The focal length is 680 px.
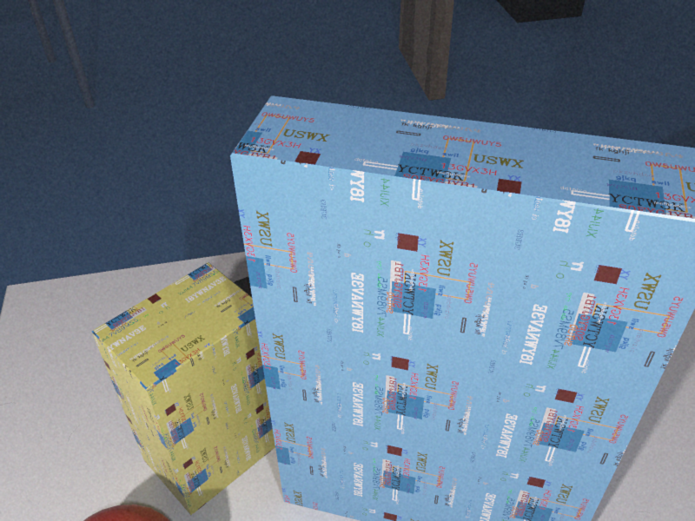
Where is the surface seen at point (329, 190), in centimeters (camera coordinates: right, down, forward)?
(-0.8, -3.0, 28.9)

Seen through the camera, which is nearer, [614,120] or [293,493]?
[293,493]

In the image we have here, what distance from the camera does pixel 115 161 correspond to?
1909mm

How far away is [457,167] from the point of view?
0.28 m

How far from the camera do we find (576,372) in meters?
0.33

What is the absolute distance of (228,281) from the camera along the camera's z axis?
1.474 ft

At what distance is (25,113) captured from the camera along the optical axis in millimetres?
2107

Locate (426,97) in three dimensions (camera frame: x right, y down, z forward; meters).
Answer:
(0.251, -0.515, 2.146)

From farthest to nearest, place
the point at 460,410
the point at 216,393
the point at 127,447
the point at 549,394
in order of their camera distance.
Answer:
the point at 127,447, the point at 216,393, the point at 460,410, the point at 549,394

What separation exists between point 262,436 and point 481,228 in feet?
0.96

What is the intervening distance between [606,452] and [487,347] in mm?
97

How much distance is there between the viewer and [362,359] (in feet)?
1.18

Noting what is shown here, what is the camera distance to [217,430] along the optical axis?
18.08 inches

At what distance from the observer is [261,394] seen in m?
0.48

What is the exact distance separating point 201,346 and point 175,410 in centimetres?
4.4

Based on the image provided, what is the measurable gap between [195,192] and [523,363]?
1.56 metres

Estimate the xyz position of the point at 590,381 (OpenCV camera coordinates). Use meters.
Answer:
(0.117, 0.058, 0.327)

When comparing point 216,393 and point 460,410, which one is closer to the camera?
point 460,410

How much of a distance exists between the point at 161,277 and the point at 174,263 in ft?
0.07

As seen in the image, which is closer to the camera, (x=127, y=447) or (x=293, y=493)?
(x=293, y=493)

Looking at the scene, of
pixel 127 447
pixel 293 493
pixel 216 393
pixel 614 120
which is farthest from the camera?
pixel 614 120

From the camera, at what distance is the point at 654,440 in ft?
1.74

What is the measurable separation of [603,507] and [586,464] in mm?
147
